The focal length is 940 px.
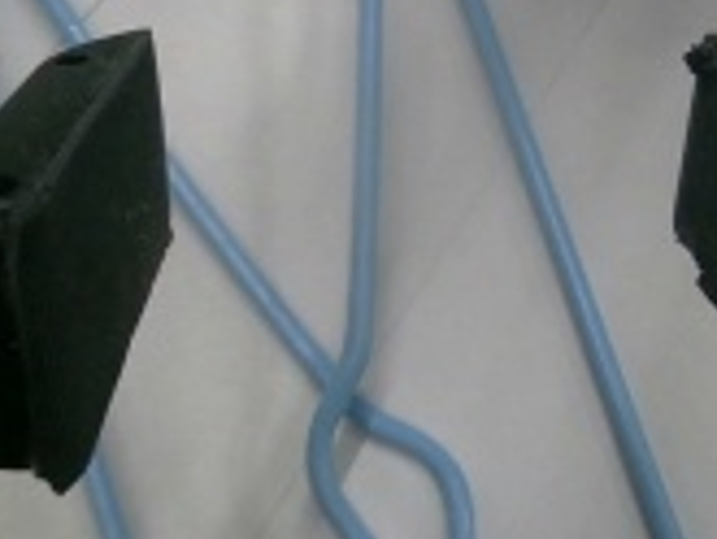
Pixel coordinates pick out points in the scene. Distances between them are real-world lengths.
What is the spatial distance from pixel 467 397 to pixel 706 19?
107 millimetres

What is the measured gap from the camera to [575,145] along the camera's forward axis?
7.85 inches

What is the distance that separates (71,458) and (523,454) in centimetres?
10.7

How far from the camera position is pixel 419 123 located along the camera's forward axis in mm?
197

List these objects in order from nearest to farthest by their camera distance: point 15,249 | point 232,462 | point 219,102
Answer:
point 15,249, point 232,462, point 219,102

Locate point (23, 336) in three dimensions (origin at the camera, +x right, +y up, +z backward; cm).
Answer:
(-2.8, -0.5, -7.9)

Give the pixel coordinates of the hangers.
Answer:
[362,206]

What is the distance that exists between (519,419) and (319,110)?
7.4 centimetres

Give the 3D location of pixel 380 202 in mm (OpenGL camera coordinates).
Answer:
(4, 14, -190)

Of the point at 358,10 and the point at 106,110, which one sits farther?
the point at 358,10

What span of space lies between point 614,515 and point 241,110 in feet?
0.350

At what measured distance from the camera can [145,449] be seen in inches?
6.69

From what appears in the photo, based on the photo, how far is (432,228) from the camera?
0.190 m

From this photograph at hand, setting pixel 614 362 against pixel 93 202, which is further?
pixel 614 362

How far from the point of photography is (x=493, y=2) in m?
0.210

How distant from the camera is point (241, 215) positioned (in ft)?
0.611

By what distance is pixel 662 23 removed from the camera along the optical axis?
0.212 m

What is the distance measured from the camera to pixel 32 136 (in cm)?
8.6
